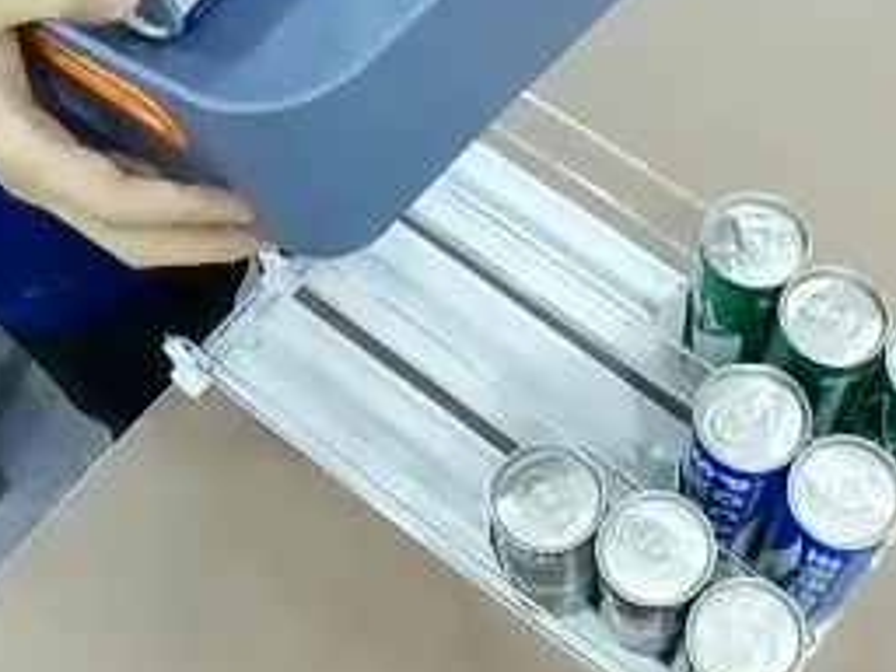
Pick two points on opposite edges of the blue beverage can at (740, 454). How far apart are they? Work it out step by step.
Physical size ≈ 4.2 cm
Edges: (695, 434), (785, 474)
Size in the image = √((785 - 695)² + (474 - 434)²) = 98 px
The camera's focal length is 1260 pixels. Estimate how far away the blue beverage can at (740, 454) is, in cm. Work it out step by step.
Distance from the camera = focal length · physical size / size in the image = 1260 · 4.2 / 98 = 54.0 cm
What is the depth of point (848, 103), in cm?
77.5
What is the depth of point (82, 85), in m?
0.401
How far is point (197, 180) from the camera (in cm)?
41.3
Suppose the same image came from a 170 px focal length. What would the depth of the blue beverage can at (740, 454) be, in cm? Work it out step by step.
Distance from the camera = focal length · physical size / size in the image = 170 · 4.2 / 98 = 7.3 cm
